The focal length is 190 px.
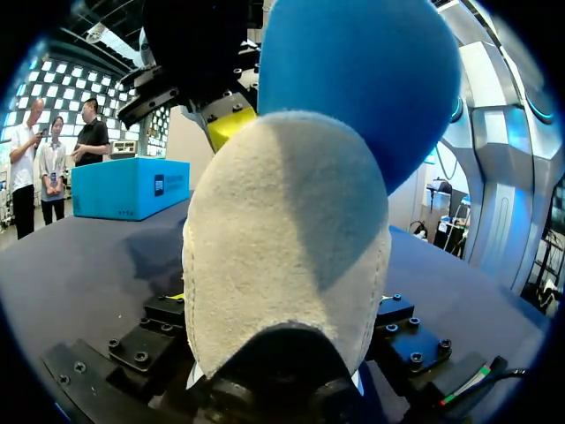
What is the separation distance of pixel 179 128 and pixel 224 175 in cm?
282.1

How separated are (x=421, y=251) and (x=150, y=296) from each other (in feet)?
1.365

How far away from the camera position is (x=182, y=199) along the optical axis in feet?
1.957

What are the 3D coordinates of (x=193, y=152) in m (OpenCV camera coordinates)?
(-1.201, -0.880, 2.268)

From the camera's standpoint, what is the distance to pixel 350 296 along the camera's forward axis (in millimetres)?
41

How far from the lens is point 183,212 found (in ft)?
1.457

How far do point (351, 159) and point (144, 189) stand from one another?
1.452ft

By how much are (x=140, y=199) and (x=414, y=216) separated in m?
3.065

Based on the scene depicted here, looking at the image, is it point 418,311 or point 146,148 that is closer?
point 418,311

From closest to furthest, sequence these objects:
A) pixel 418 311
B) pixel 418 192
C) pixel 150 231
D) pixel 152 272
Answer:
pixel 418 311 < pixel 152 272 < pixel 150 231 < pixel 418 192

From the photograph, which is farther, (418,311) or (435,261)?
(435,261)

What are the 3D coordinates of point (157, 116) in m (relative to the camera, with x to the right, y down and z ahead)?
(-3.157, -2.560, 3.491)

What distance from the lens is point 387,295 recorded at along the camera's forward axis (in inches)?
6.31

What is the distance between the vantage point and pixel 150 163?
1.153 feet

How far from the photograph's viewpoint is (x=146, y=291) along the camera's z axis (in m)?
0.134

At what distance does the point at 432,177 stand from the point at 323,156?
3253 mm

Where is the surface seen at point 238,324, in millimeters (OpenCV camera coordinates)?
(-10, 26, 38)

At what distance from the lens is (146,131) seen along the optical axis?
11.410 feet

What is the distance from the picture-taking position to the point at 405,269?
213 mm

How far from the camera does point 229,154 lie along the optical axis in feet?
0.144

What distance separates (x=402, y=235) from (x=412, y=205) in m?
2.411

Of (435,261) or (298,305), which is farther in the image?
(435,261)

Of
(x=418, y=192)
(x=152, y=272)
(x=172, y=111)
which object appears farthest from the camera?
(x=418, y=192)
